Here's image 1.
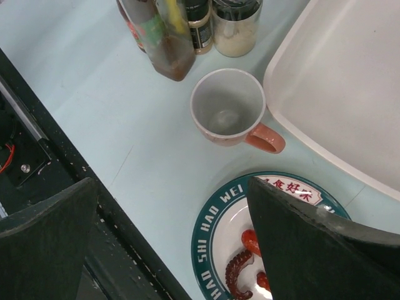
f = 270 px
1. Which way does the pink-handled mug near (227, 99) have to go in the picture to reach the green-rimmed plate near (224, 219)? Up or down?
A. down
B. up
A. down
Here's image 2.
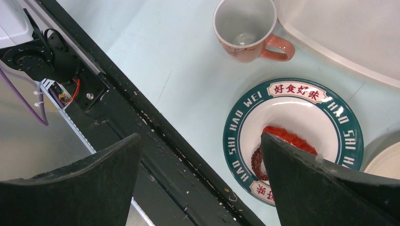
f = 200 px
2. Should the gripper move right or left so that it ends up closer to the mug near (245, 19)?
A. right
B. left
A. right
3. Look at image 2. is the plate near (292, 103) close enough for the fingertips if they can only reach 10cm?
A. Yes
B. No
B. No
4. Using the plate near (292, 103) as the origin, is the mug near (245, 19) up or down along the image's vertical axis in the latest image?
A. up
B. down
A. up
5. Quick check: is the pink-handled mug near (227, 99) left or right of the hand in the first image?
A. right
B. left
A. right
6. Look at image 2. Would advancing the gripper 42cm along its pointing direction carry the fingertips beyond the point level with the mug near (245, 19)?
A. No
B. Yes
B. Yes
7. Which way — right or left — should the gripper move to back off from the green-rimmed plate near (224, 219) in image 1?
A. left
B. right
A. left
